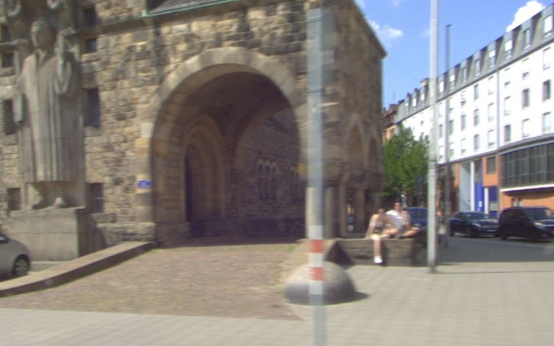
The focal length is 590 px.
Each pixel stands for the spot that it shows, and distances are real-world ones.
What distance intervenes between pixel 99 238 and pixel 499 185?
55.6 m

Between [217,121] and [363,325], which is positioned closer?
[363,325]

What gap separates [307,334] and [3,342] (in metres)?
4.03

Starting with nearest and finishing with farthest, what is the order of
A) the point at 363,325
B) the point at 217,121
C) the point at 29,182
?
1. the point at 363,325
2. the point at 29,182
3. the point at 217,121

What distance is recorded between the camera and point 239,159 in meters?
22.7

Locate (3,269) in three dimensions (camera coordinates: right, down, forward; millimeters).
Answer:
(-6829, 2287, 14125)

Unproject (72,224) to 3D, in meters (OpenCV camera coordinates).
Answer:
(-5.98, 1.43, 16.79)

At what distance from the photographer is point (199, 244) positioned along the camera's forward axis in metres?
18.2

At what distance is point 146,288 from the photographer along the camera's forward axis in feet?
38.9

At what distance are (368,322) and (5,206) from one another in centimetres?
1429

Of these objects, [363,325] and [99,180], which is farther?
[99,180]

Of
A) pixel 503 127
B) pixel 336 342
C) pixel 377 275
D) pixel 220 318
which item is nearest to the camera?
pixel 336 342

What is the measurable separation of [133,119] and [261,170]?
13853 mm

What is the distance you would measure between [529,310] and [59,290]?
883cm

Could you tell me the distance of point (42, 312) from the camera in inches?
382

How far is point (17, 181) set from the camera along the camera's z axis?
1825 cm

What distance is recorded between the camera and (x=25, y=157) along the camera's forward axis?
59.5ft

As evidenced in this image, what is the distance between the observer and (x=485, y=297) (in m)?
10.0

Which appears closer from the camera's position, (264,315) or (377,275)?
(264,315)

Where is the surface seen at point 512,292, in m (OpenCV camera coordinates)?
(4.11, 2.03, 10.53)

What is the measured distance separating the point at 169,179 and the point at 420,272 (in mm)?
7933

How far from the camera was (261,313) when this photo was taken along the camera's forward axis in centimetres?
904

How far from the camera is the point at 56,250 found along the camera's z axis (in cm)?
1693
